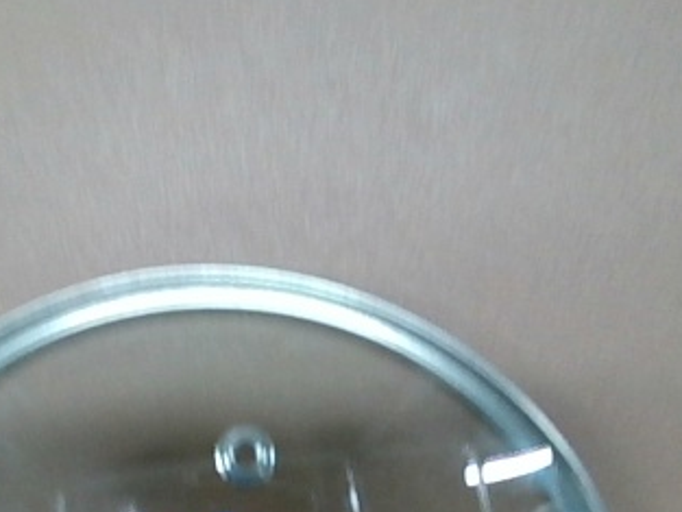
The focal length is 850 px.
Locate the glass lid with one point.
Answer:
[208,386]

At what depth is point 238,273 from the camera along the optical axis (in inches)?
6.72

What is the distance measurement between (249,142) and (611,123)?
0.073 meters

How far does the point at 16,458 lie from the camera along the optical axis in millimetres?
163

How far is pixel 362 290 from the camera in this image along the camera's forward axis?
173mm

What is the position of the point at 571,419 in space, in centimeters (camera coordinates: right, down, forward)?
(4.7, 3.4, 17.6)

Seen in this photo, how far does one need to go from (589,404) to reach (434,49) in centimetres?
7.8

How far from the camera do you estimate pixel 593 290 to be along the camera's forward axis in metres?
0.178

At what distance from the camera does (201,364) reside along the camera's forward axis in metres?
0.169

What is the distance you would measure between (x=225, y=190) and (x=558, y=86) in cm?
7.0

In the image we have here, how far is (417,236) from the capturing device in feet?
0.574

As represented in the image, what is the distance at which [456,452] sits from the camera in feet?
0.565

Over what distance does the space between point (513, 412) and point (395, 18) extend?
0.271 feet

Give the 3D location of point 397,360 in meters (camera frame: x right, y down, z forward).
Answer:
(0.011, 0.021, 0.173)

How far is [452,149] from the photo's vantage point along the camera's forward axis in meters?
0.177
